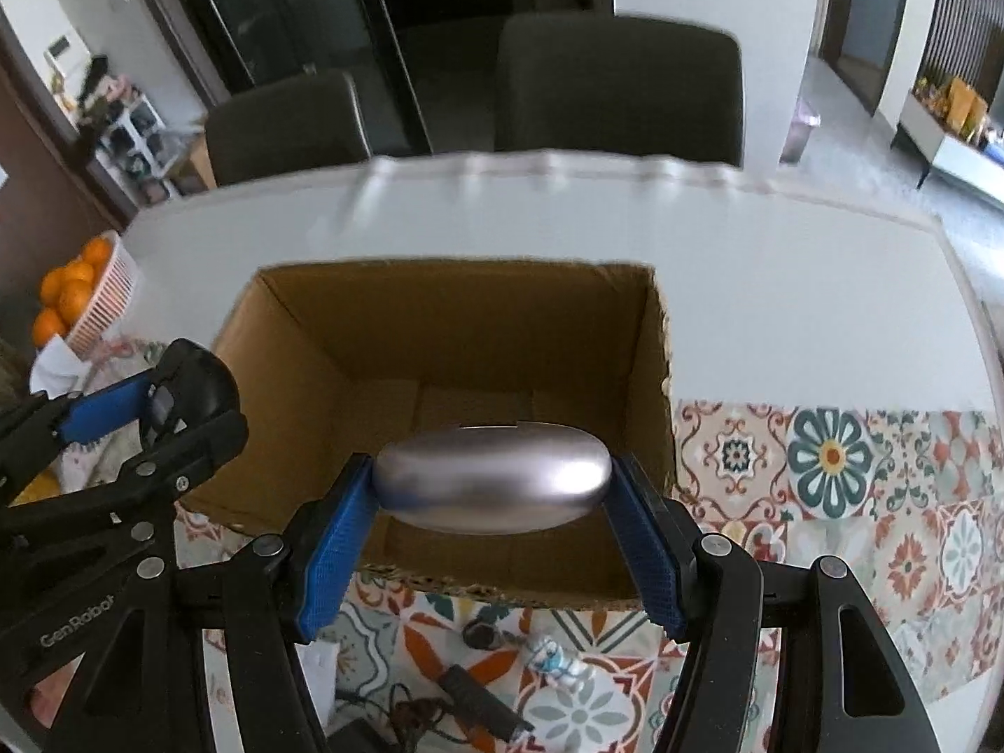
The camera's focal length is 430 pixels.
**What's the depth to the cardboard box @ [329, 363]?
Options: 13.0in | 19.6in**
13.0in

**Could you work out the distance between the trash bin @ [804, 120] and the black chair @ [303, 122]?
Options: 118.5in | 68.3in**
68.3in

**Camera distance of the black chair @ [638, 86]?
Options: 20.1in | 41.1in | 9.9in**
20.1in

